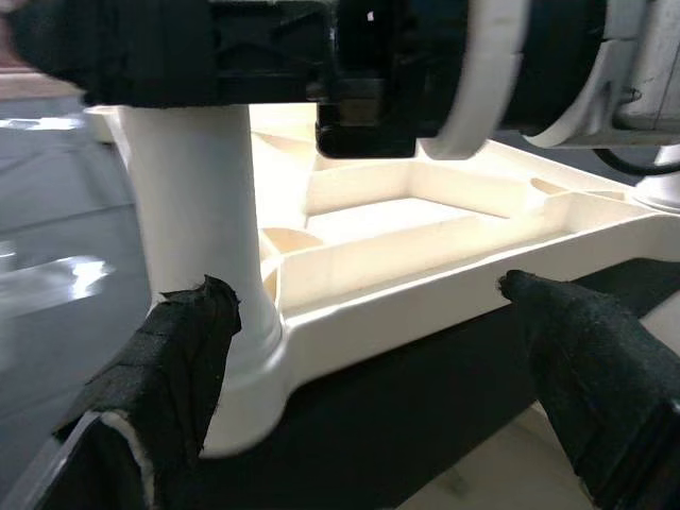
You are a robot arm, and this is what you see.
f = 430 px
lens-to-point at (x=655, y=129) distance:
12 cm
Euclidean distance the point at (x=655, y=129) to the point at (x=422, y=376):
16 cm
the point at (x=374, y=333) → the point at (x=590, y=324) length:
13 cm
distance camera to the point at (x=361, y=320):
18 cm
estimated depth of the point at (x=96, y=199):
41 cm
